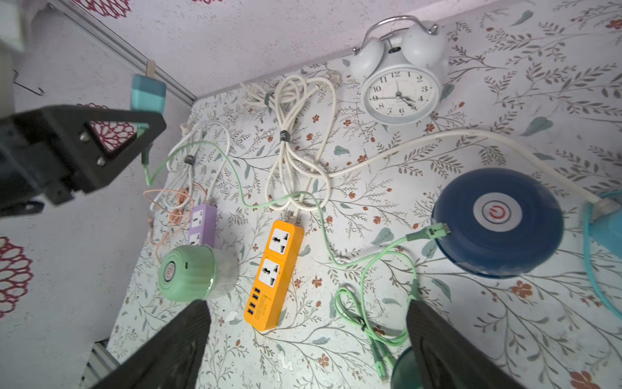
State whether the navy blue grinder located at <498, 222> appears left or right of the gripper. right
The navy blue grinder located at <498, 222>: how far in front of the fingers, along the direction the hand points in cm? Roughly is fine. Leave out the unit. 8
